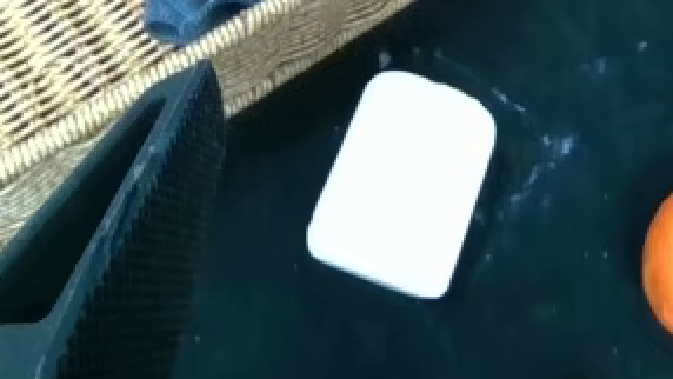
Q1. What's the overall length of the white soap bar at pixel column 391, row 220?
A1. ~8.5 cm.

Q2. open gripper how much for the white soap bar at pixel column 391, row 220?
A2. ~5.9 cm.

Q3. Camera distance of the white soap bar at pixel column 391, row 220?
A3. ~30.0 cm.

